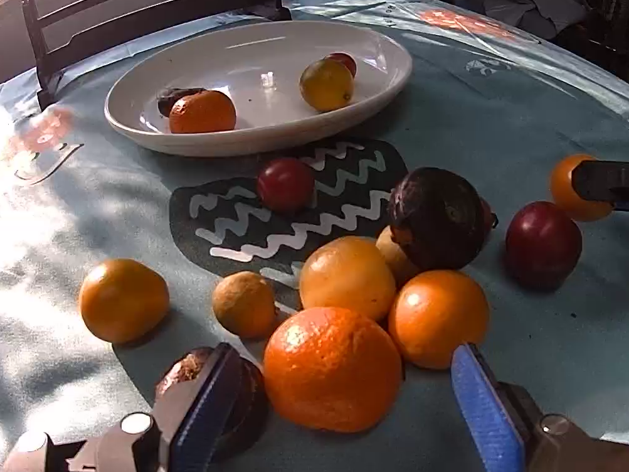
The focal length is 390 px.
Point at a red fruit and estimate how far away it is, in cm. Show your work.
Pixel: (284, 184)
Edge pixels: (256, 185), (315, 185)
Span in the image = 315 - 256 = 59 px
Real span: about 3.1 cm
Depth = focal length * real span / span in the image = 390 * 3.1 / 59 = 20.5 cm
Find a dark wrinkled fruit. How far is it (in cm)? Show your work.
Pixel: (438, 216)
Edge pixels: (400, 182), (474, 256)
Span in the image = sqrt((474 - 400)^2 + (256 - 182)^2) = 105 px
Real span: about 4.2 cm
Depth = focal length * real span / span in the image = 390 * 4.2 / 105 = 15.6 cm
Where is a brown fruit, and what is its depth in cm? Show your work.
Pixel: (244, 303)
Edge pixels: (237, 272), (252, 341)
Span in the image = sqrt((252 - 237)^2 + (341 - 272)^2) = 71 px
Real span: about 2.9 cm
Depth = focal length * real span / span in the image = 390 * 2.9 / 71 = 15.9 cm
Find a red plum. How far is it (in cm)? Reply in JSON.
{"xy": [542, 243], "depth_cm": 15.7}
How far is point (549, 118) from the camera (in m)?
0.284
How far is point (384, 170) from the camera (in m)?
0.237
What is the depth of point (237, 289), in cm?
14.9
